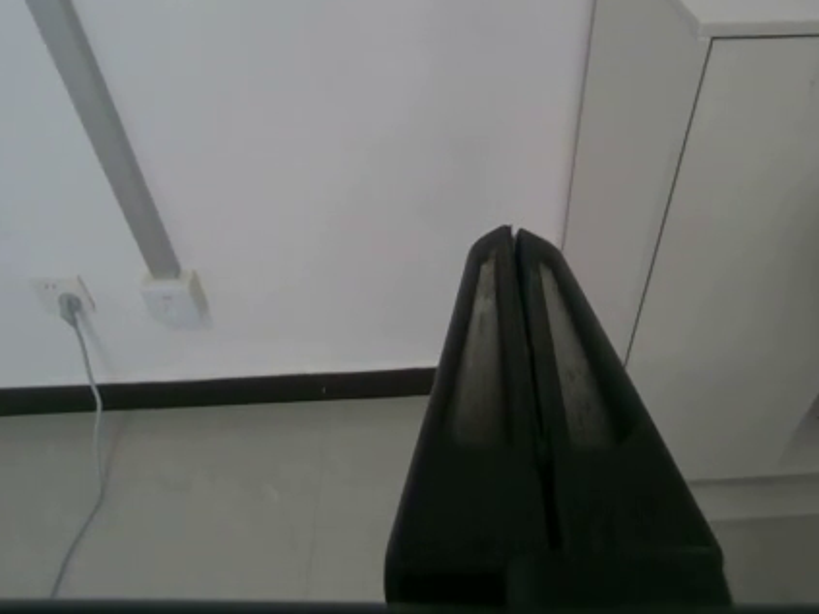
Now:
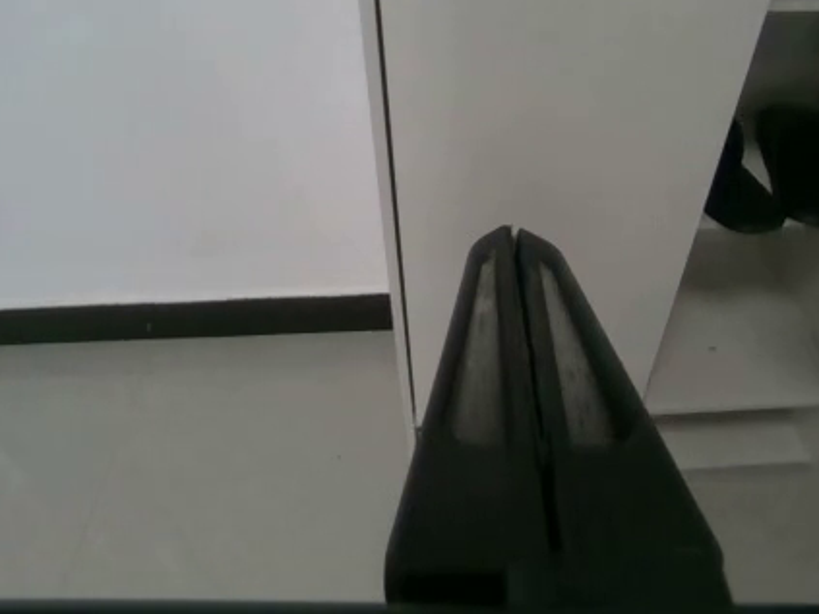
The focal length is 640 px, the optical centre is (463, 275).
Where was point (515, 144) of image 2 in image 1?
[737, 313]
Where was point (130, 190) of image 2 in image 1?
[337, 289]
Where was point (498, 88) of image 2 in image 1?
[736, 282]
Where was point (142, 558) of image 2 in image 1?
[360, 595]
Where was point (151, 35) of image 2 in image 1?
[385, 179]
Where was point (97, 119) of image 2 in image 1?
[326, 238]
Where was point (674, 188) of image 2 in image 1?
out of view
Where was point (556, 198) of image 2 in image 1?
[754, 342]
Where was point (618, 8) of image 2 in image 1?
out of view
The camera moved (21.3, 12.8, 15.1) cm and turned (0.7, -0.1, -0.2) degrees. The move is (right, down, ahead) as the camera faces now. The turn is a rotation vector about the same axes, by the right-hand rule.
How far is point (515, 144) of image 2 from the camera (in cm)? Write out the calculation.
In image 1: (737, 313)
Lens distortion: small
With the camera's turn undone = (737, 313) rotated by (-0.7, 0.1, 0.2) degrees = (738, 322)
Parallax in x = 738 - 515 = 223 px
Pixels from centre = 738 - 463 = 275 px
Depth = (focal length * move right - pixels from centre * move ahead) / parallax = (640 * 21.3 - 275 * 15.1) / 223 = (13632 - 4152.5) / 223 = 9479.5 / 223 = 42.5 cm
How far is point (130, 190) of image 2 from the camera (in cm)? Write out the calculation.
In image 1: (337, 289)
Lens distortion: small
With the camera's turn undone = (337, 289) rotated by (-0.7, 0.1, 0.2) degrees = (338, 296)
Parallax in x = 338 - 130 = 208 px
Pixels from centre = 338 - 463 = -125 px
Depth = (focal length * move right - pixels from centre * move ahead) / parallax = (640 * 21.3 - (-125) * 15.1) / 208 = (13632 - (-1887.5)) / 208 = 15519.5 / 208 = 74.6 cm
